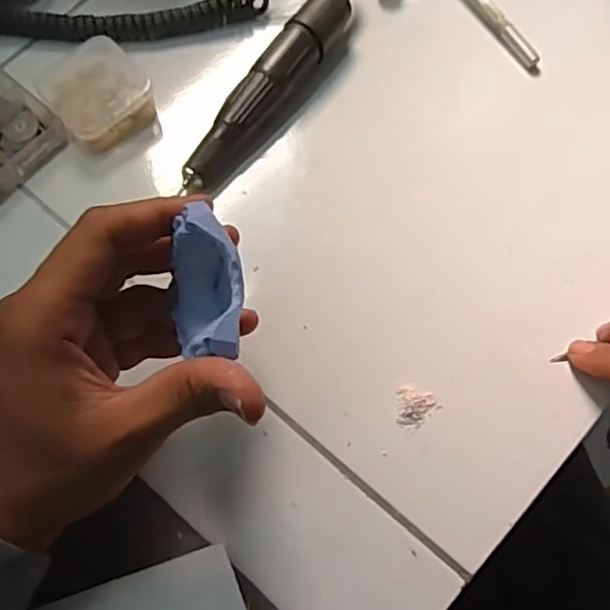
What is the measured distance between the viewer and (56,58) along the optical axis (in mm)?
403

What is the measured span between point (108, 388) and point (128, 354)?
0.05 metres

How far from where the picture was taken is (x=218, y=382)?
224 mm

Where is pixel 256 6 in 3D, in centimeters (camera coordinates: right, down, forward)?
(-3.5, -18.5, 43.3)

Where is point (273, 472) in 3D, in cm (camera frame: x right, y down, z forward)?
(-1.7, 8.7, 31.1)

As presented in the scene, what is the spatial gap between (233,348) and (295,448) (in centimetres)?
9.8

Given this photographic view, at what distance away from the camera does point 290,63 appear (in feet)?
1.27

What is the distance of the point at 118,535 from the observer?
285mm

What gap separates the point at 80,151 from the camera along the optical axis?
387 mm

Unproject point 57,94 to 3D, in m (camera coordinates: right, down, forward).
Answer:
(-0.148, -0.121, 0.382)

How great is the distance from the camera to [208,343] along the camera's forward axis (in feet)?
0.78

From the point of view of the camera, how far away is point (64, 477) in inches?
8.96

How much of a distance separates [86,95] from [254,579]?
29.3 centimetres

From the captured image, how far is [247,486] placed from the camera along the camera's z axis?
30.7 cm

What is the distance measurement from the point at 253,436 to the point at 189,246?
108mm

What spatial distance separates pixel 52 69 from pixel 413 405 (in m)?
0.29

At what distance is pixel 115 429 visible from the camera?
0.23m

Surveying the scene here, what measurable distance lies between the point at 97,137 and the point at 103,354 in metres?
0.16
